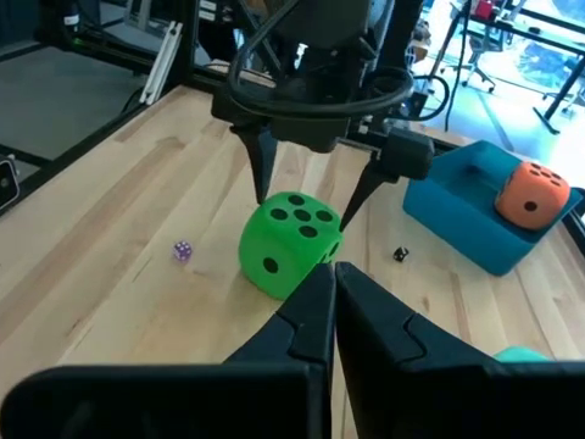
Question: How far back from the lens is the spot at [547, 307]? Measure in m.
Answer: Around 0.481 metres.

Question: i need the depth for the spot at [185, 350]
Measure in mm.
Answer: About 330 millimetres from the camera.

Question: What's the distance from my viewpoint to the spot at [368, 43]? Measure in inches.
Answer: Looks like 11.1 inches.

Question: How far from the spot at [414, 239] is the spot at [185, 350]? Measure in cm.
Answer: Roughly 33.2 centimetres in a straight line.

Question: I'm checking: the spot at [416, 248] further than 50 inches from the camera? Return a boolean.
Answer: False

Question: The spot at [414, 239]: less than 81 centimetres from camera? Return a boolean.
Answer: True

